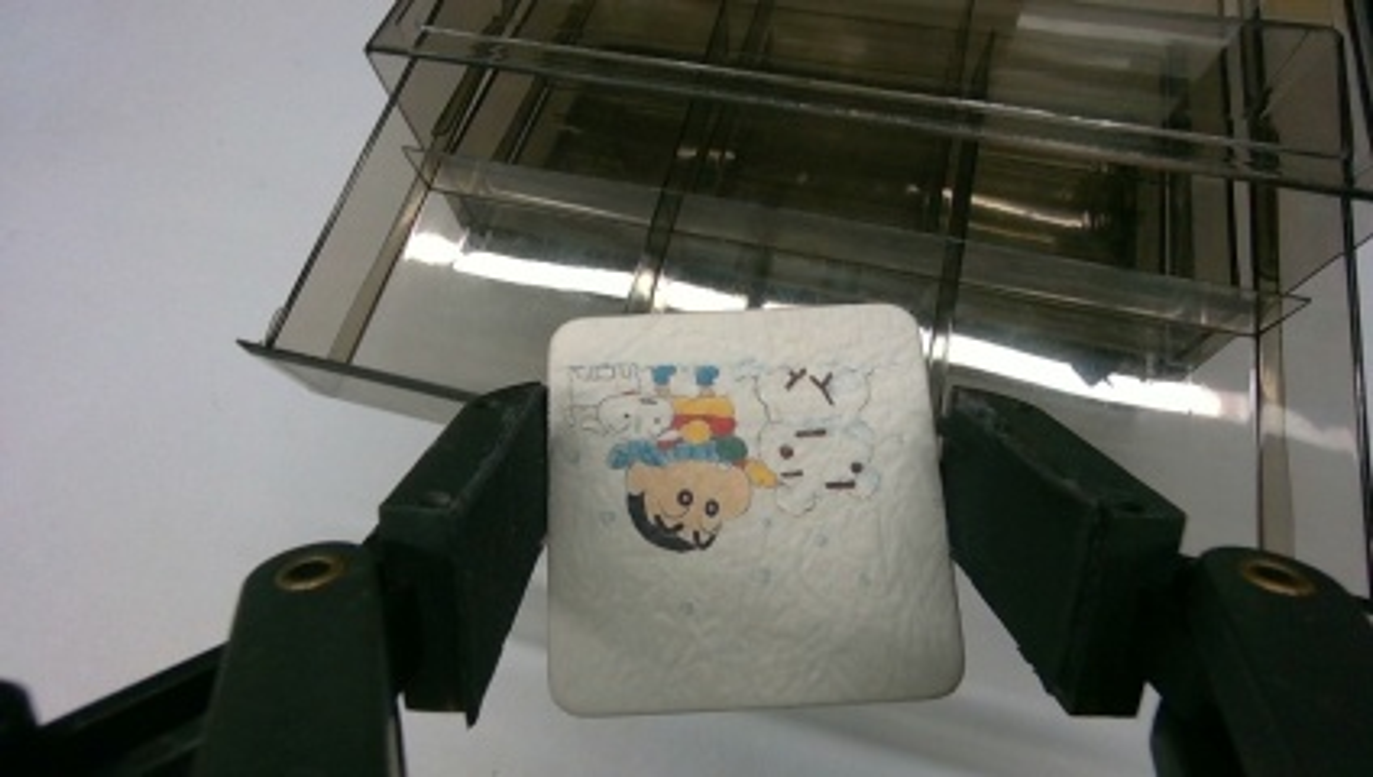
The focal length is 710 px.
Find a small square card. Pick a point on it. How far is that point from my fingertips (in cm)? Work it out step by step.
Where the fingertips would meet: at (740, 428), depth ≈ 11.2 cm
Small square card: at (749, 574), depth ≈ 9.0 cm
Forward = object depth - fingertip depth = 9.0 - 11.2 = -2.2 cm
Right of the fingertips ≈ -0.1 cm
Down from the fingertips ≈ 1.7 cm
Total distance = √(forward² + right² + down²) = √((-2.2)² + (-0.1)² + 1.7²) = 2.8 cm
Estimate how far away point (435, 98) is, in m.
0.193
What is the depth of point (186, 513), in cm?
23.8
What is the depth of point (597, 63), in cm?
17.0
